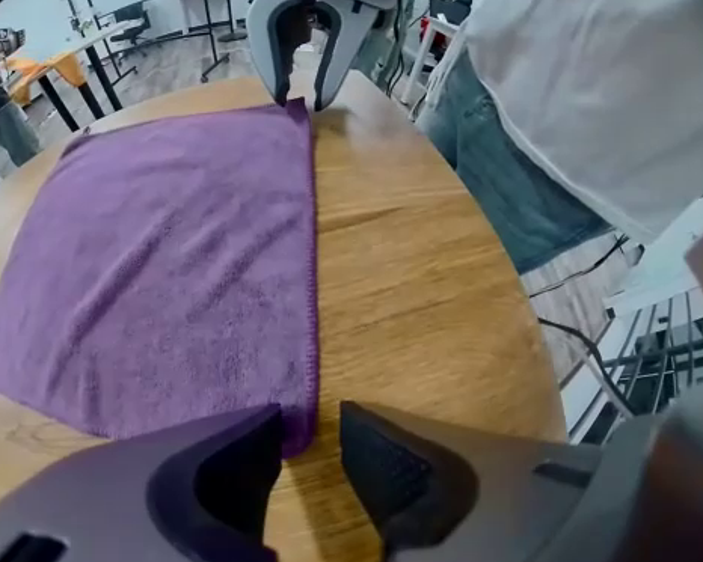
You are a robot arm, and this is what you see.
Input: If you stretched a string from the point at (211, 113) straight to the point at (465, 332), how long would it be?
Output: 0.290 metres
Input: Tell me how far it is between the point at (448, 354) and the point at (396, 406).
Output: 0.045 metres
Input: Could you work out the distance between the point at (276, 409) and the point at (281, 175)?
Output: 0.152 metres
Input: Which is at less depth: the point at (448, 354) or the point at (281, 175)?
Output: The point at (448, 354)
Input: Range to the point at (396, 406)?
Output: 0.112 metres
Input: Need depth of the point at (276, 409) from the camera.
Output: 0.088 metres
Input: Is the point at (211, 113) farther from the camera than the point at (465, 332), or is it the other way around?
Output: The point at (211, 113)
